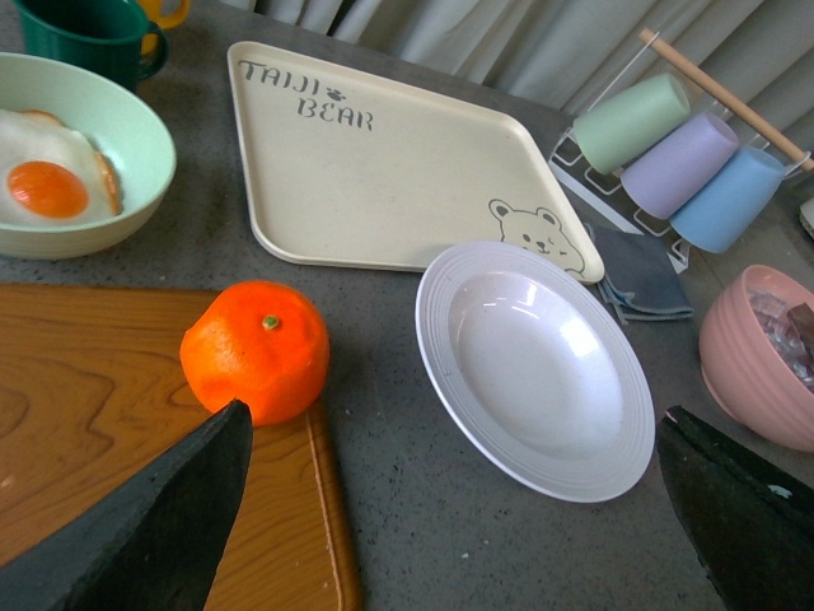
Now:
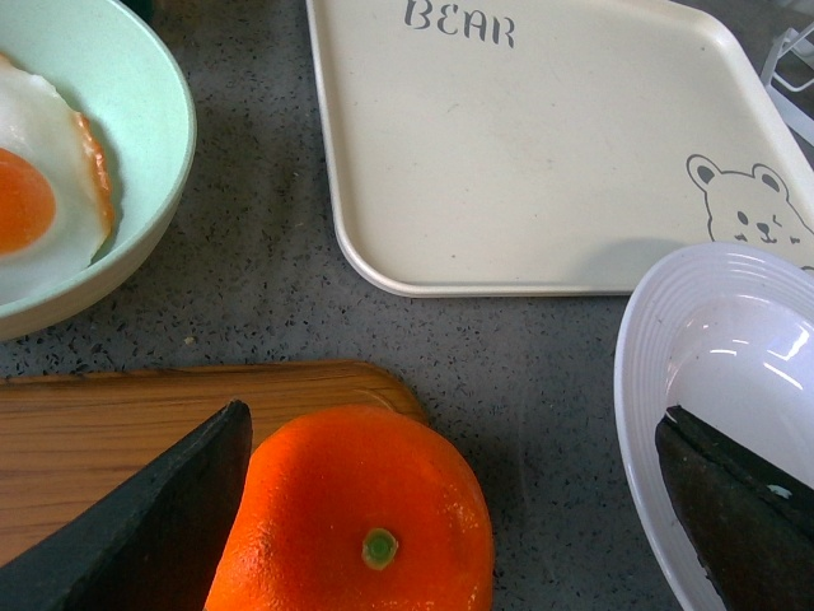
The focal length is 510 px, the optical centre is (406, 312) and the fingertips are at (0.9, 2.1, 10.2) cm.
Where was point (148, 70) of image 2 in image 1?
[145, 130]
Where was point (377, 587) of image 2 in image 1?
[269, 336]
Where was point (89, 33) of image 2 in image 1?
[110, 110]
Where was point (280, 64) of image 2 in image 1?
[216, 134]
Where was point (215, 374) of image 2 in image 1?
[179, 291]
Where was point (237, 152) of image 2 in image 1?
[189, 181]
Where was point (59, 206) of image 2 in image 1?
[90, 198]
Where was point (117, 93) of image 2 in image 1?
[123, 143]
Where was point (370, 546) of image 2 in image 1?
[266, 320]
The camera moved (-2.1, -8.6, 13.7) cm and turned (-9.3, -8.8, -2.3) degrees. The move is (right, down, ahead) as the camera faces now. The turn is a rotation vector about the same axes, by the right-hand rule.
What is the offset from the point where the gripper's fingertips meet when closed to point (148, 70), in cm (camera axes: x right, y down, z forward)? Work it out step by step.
Same point in image 1: (145, 130)
Lens distortion: small
Corrected for the turn = (145, 130) rotated by (9.3, 8.8, 2.3) degrees = (231, 36)
Shift in x = 231 - 148 = 83 px
Pixels from centre = 231 - 406 = -175 px
Depth = (focal length · move right - pixels from centre · move ahead) / shift = (510 · (-2.1) - (-175) · 13.7) / 83 = (-1071 - (-2397.5)) / 83 = 1326.5 / 83 = 16.0 cm
Right of the camera ≈ -8.2 cm
Down from the camera ≈ -7.7 cm
Offset = (right, down, depth) - fingertips = (-8.2, -7.7, 16.0) - (0.9, 2.1, 10.2) = (-9.1, -9.8, 5.8) cm
Between the fingers? no
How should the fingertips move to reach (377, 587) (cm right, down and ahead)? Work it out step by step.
Same point in image 1: (269, 336)
Lens distortion: small
Corrected for the turn = (269, 336) rotated by (9.3, 8.8, 2.3) degrees = (351, 249)
Shift in y = 249 - 587 = -338 px
Pixels from centre = 249 - 312 = -63 px
Depth = (focal length · move down - pixels from centre · move ahead) / shift = (510 · (-8.6) - (-63) · 13.7) / (-338) = (-4386 - (-863.1)) / (-338) = -3522.9 / (-338) = 10.4 cm
Right of the camera = (x - centre x) · depth / focal length = (377 - 406) · 10.4 / 510 = -0.6 cm
Down from the camera = (y - centre y) · depth / focal length = (587 - 312) · 10.4 / 510 = 5.6 cm
Offset = (right, down, depth) - fingertips = (-0.6, 5.6, 10.4) - (0.9, 2.1, 10.2) = (-1.5, 3.5, 0.2) cm
Between the fingers? no
